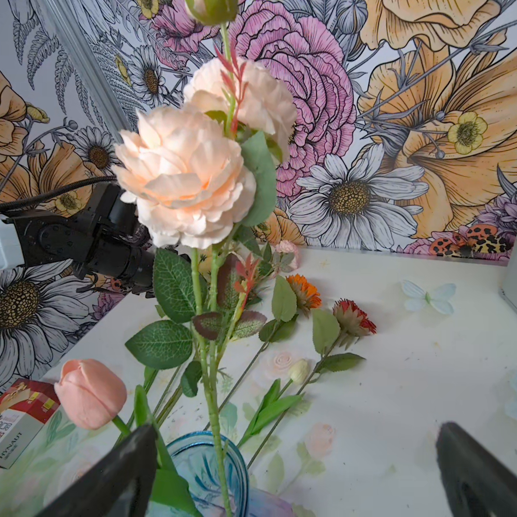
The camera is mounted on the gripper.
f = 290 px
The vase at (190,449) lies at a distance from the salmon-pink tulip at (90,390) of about 102 mm.
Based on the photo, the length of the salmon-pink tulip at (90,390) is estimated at 45 mm.
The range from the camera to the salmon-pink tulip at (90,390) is 183 mm.
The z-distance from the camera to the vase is 245 mm.
